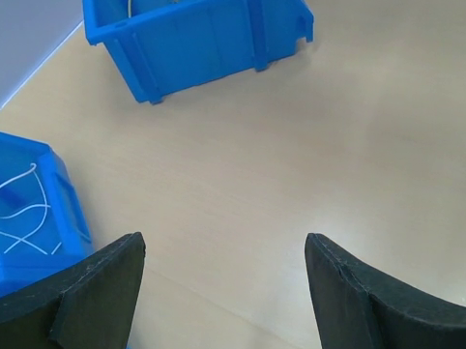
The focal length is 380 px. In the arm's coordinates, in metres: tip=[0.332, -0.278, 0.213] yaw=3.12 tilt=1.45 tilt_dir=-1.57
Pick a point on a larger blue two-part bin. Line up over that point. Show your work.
Larger blue two-part bin: at (239, 18)
Where the gripper would land: (271, 340)
Gap right in the image ≈ -0.009 m
Gap up in the image ≈ 0.298 m
Image right, in the arm's axes = (cos(yaw), sin(yaw)) = (cos(3.12), sin(3.12)) = (-1.000, 0.022)
Image up, in the arm's axes = (-sin(yaw), cos(yaw)) = (-0.022, -1.000)
Move = gap right × image right + gap up × image up = -0.009 × (-1.000, 0.022) + 0.298 × (-0.022, -1.000) = (0.002, -0.298) m
Goal = tip + move = (0.332, -0.278) + (0.002, -0.298) = (0.334, -0.576) m
Length of the move = √(0.002² + (-0.298)²) = 0.298 m
Lined up to begin with (within 0.02 m)? 0.298 ≥ 0.02, so no
